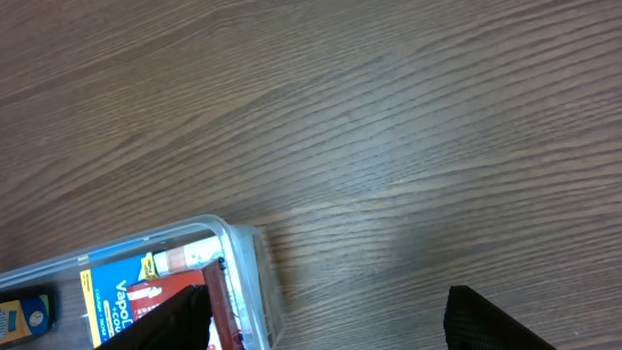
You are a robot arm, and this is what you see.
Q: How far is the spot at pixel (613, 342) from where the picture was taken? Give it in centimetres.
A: Roughly 29.0 centimeters from the viewpoint.
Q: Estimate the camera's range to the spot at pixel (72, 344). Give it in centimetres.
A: It's 39.2 centimeters away.
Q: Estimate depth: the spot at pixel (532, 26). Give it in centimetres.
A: 32.1 centimeters or so.
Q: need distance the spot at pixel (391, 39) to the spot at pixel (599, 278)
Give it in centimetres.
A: That's roughly 27.4 centimeters.
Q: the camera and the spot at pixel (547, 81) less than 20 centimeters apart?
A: No
